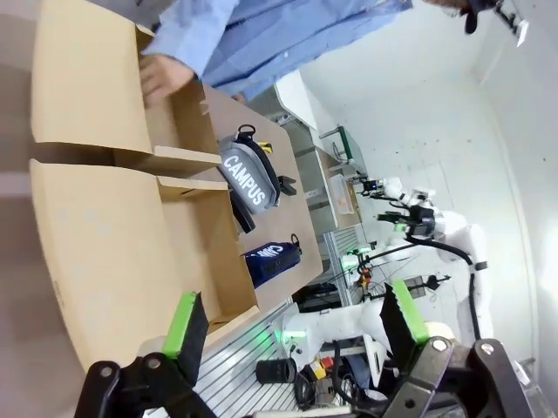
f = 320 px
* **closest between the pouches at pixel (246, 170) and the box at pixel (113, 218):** the box
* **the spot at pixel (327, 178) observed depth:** 2076 mm
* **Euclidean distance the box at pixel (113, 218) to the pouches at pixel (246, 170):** 486 mm
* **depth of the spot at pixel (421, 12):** 2080 mm
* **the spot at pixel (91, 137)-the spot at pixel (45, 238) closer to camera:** the spot at pixel (45, 238)
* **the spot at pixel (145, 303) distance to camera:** 314 mm
